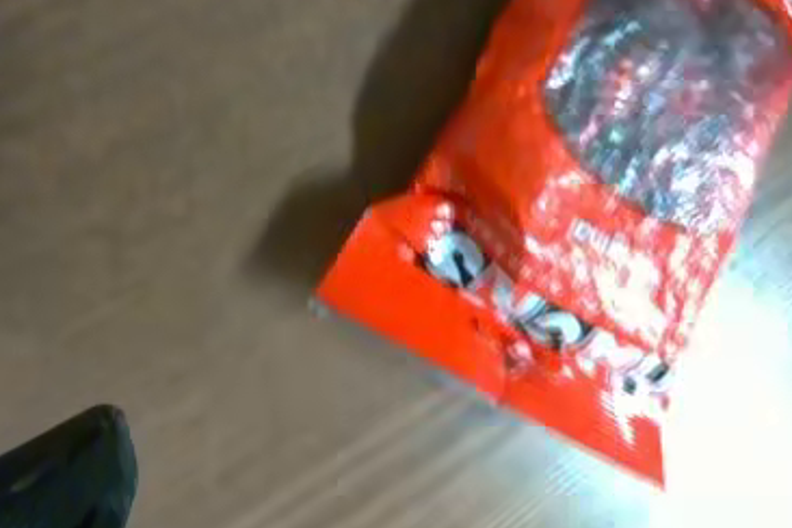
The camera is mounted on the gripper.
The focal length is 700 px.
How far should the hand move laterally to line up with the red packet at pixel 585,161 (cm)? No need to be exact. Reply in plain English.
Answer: The sideways correction needed to align the end effector with the red packet at pixel 585,161 is 3cm right.
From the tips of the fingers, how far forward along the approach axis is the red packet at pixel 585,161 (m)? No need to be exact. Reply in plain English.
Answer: The approach depth from the fingertips to the red packet at pixel 585,161 is about 0.10m.
